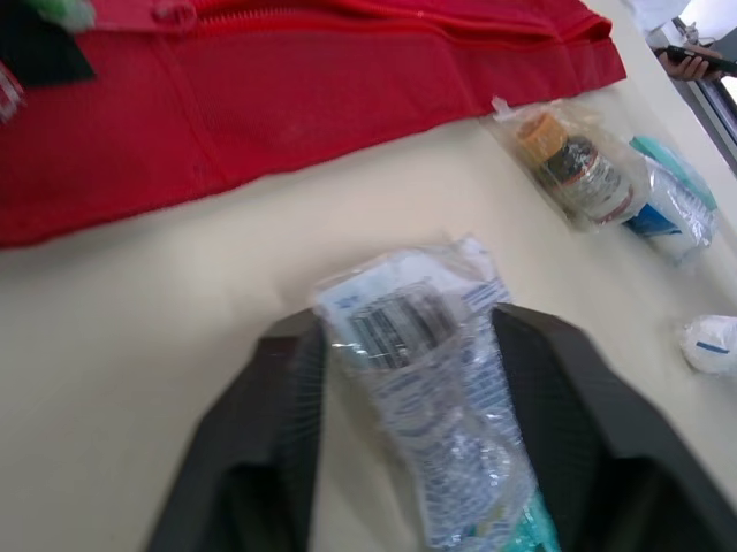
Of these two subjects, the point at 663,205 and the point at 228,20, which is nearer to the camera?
the point at 228,20

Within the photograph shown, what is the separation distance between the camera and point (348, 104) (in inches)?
5.23

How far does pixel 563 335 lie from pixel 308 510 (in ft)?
0.164

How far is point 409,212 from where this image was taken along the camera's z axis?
13.6 cm

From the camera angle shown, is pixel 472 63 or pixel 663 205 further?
pixel 663 205

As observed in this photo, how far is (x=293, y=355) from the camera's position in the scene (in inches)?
2.85

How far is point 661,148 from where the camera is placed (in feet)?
0.923

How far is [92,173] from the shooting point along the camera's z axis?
0.084 m

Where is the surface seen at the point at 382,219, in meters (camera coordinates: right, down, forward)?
(0.004, -0.017, 0.128)

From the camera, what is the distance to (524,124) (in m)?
0.201

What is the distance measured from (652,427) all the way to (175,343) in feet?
0.252

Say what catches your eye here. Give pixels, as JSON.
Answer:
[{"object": "clear plastic packet", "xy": [419, 381]}]

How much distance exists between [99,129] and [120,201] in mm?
14

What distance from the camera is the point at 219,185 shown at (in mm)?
100

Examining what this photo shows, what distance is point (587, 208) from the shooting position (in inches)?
8.01

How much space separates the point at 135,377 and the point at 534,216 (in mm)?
158

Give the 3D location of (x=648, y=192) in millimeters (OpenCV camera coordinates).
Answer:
(131, -40, 211)

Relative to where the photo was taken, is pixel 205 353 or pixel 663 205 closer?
pixel 205 353
